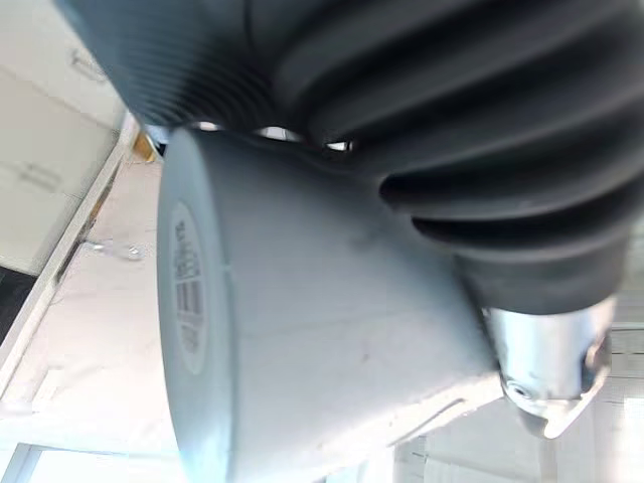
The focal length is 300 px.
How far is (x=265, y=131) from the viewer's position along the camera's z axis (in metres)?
0.080

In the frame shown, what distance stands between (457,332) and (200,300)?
60 millimetres

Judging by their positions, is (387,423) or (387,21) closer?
(387,21)

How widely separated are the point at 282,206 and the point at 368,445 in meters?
0.056

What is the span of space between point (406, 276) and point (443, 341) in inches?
0.77

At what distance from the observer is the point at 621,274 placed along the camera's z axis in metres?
0.062

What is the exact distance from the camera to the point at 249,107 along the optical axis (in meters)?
0.069

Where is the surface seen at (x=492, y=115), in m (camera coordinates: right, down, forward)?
(0.026, -0.021, 0.048)

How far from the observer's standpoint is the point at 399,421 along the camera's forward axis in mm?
72

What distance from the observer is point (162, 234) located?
9.3 centimetres

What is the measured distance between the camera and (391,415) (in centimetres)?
7.0

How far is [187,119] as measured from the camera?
72 millimetres

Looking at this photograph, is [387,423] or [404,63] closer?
[404,63]

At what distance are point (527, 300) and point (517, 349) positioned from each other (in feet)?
0.055

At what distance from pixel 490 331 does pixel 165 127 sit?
96 mm

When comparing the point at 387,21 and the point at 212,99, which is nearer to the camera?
the point at 387,21

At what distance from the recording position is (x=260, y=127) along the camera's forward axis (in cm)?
7.5

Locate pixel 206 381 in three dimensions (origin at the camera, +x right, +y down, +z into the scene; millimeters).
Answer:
(-25, 27, 63)

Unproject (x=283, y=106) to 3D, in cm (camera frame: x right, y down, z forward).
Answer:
(-1.0, -3.1, 6.6)

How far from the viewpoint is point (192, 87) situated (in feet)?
0.211
